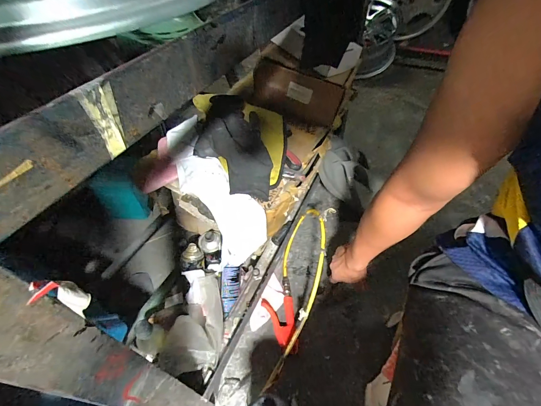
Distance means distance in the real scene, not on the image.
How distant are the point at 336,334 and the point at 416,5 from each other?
80.27 inches

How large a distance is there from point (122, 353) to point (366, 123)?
132.3 centimetres

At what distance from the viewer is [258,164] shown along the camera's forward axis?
1.546 feet

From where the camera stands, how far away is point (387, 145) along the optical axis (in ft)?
3.848

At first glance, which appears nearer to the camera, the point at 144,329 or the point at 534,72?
the point at 534,72

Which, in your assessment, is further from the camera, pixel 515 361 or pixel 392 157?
pixel 392 157

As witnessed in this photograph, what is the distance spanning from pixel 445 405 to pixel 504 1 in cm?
27.7

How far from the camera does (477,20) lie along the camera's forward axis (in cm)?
18.3

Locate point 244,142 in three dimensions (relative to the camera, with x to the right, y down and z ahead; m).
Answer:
(-0.046, -0.109, 0.492)

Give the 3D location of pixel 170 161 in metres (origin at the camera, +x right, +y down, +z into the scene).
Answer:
(-0.194, -0.080, 0.529)

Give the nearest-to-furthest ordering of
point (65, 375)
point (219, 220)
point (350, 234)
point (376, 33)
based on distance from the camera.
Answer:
point (65, 375), point (219, 220), point (350, 234), point (376, 33)

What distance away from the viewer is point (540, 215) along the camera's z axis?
0.248 meters

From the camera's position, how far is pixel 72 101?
145mm

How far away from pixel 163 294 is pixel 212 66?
54.1 centimetres

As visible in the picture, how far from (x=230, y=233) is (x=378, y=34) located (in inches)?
63.30

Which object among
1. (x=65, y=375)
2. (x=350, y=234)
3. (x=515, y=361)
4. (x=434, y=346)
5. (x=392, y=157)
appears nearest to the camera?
(x=65, y=375)

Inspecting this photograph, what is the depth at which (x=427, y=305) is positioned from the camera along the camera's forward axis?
330mm

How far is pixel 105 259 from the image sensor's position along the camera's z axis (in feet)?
2.804

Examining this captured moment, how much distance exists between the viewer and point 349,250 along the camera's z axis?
60.1 cm

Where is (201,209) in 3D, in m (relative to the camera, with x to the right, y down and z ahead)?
(-0.126, 0.012, 0.500)

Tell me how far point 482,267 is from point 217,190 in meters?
0.395

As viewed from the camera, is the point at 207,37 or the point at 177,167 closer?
the point at 207,37

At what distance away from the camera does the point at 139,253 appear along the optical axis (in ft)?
2.754
